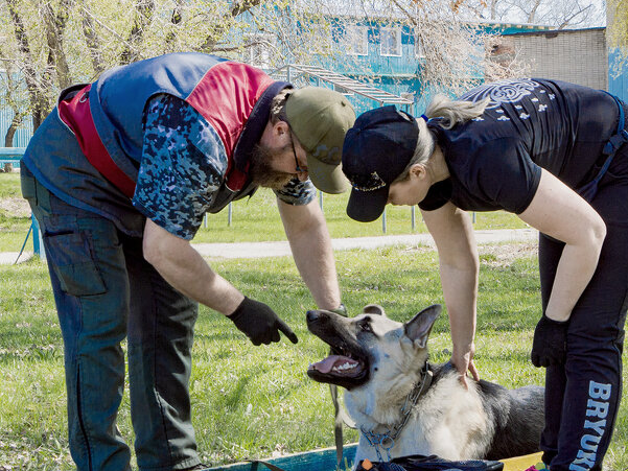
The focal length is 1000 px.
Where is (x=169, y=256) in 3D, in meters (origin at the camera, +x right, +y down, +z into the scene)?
(-0.51, 0.07, 3.48)

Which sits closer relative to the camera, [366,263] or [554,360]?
[554,360]

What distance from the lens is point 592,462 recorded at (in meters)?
3.88

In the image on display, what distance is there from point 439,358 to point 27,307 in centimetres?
426

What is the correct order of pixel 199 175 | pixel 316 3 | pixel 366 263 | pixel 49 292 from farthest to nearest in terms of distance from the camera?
pixel 316 3, pixel 366 263, pixel 49 292, pixel 199 175

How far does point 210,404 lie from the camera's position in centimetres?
591

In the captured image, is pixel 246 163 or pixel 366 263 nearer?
pixel 246 163

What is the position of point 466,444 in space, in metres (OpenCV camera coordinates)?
(0.67, 0.92, 4.54)

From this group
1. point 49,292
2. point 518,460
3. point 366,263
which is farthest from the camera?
point 366,263

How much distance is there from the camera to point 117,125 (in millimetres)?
3737

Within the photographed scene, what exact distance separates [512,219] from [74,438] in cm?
1944

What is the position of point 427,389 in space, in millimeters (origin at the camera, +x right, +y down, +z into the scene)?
(487, 664, 4429)

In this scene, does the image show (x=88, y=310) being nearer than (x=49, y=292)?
Yes

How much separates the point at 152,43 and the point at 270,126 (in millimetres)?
12343

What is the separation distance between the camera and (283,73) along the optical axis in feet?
56.9

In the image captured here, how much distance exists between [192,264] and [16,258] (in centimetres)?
1110

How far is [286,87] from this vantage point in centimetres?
374

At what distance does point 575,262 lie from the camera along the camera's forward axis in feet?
11.8

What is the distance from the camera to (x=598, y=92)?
3897 millimetres

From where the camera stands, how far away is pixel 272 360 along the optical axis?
713cm

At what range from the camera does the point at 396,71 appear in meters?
31.1

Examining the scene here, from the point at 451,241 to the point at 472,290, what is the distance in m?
0.25

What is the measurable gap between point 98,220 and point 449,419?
5.83ft
